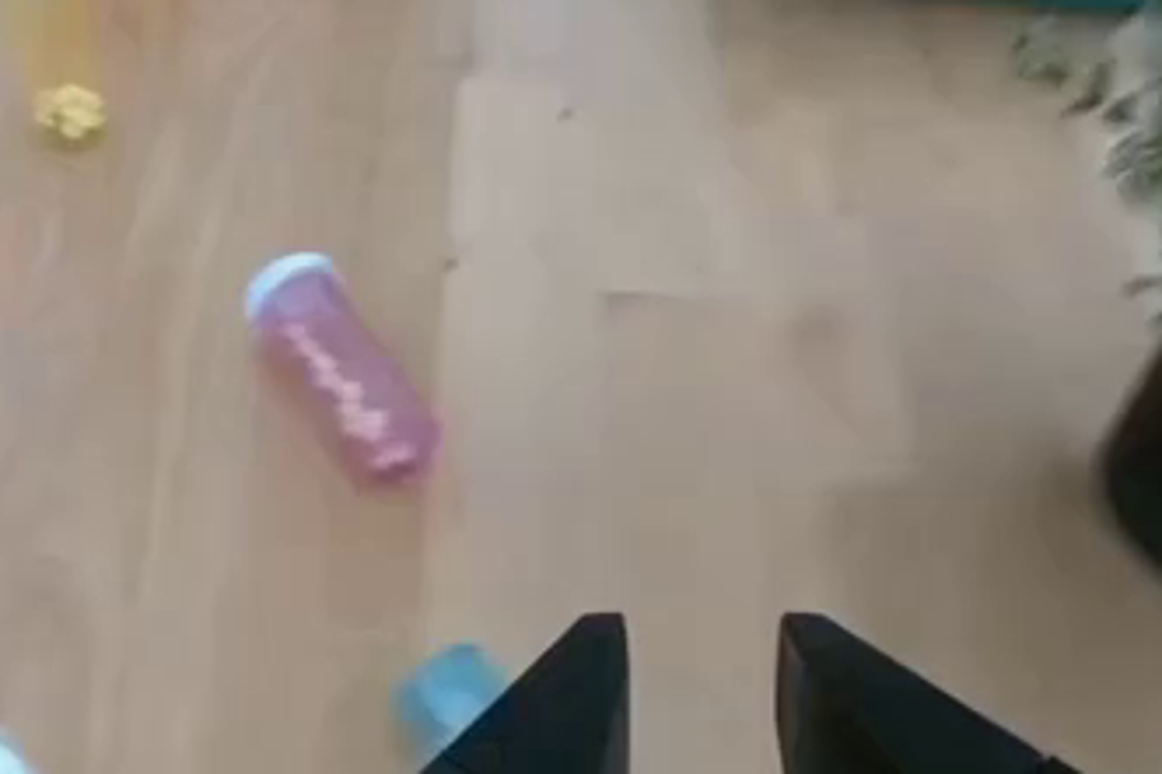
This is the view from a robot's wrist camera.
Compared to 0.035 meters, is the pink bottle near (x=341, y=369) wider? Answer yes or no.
no
